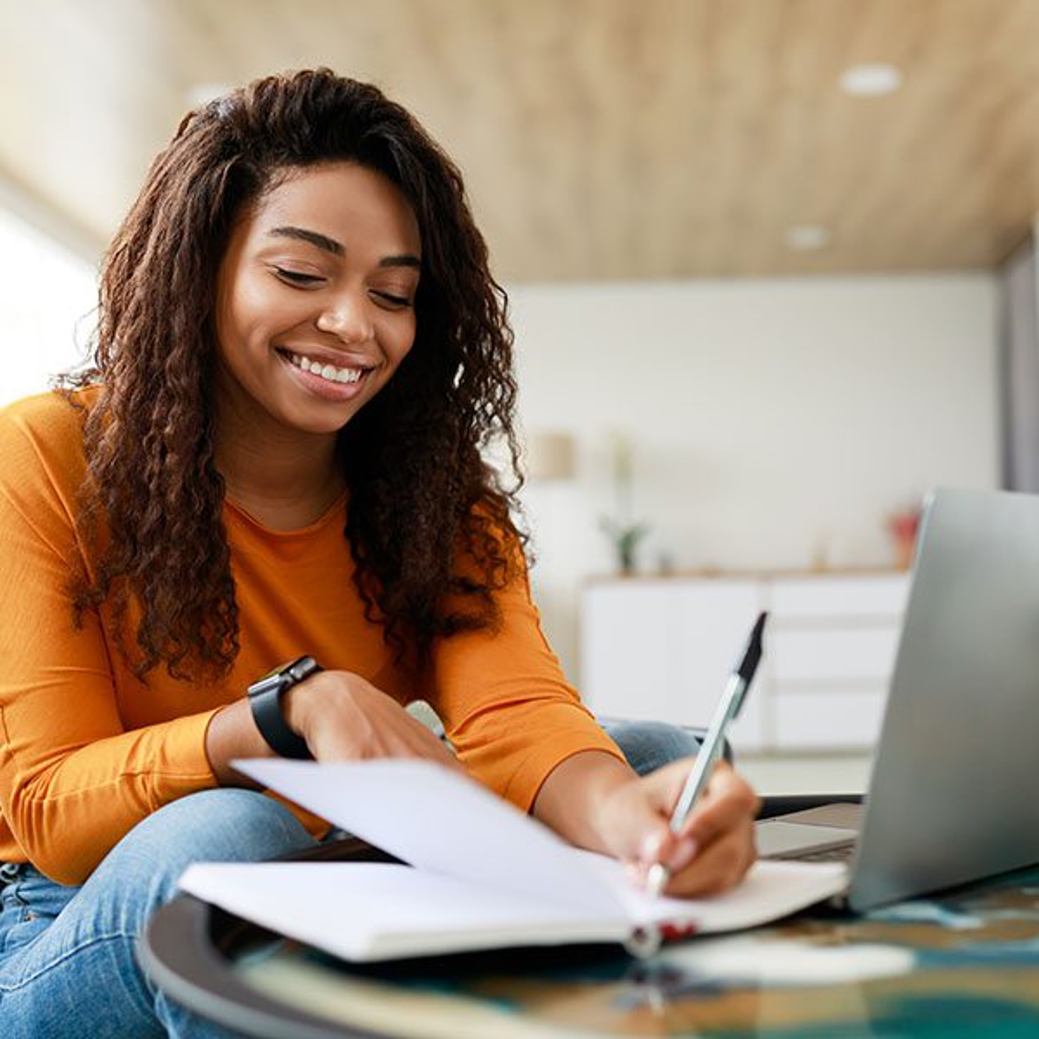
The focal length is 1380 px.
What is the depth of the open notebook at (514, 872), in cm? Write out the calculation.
Edges: (183, 872), (845, 868)
Actual size ~ 32.9 cm
Apparent size = sqrt((845 - 183)**2 + (872 - 868)**2) = 662 px
Distance from the camera = focal length * actual size / apparent size = 1380 * 32.9 / 662 = 68.6 cm
